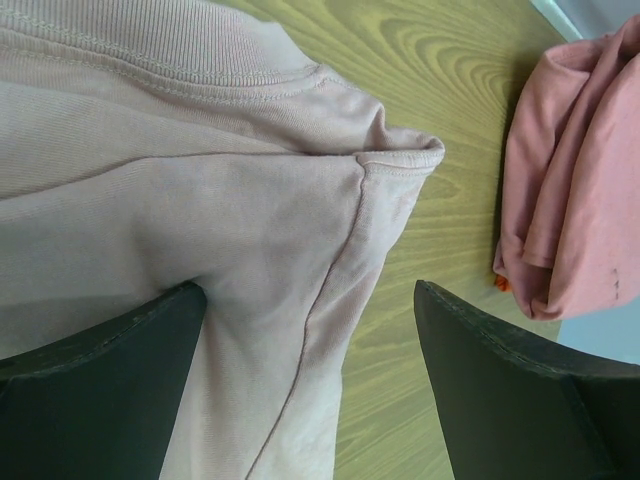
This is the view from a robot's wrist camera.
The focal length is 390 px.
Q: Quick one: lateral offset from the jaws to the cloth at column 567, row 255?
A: Right: 18.1 cm
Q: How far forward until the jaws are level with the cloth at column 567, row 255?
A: Approximately 8.7 cm
